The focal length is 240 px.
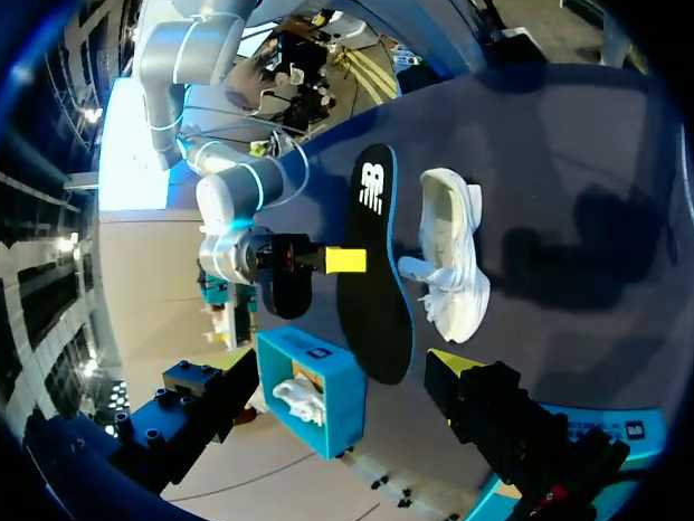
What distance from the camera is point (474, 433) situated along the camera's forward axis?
53 mm

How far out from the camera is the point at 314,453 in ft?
5.473

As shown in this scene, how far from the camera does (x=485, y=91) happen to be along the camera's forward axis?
1.035 feet

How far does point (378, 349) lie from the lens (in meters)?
0.236

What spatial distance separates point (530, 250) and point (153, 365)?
3.003m

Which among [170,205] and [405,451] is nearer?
[405,451]

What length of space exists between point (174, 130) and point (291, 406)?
868mm

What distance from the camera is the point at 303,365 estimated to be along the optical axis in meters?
0.518

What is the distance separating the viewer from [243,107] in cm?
157.4

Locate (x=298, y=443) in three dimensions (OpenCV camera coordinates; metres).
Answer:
(-0.457, 1.770, 1.753)

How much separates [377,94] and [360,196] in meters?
1.678

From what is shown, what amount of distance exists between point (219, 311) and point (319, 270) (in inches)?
71.03

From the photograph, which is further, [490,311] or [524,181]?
[490,311]

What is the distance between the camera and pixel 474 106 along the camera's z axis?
342mm

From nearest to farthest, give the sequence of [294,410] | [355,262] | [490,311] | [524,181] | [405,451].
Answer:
[355,262] → [524,181] → [490,311] → [405,451] → [294,410]

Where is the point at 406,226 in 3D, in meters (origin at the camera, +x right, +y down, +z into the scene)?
(0.124, -0.071, 0.481)

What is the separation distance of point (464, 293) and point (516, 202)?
18.3 centimetres

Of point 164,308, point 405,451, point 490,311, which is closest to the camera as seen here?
point 490,311

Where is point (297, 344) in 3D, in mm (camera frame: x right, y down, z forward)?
(-142, 244, 643)

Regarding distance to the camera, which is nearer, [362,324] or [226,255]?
[362,324]

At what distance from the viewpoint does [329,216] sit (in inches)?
25.83

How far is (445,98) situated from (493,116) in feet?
0.383

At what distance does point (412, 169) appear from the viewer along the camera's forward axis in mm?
461
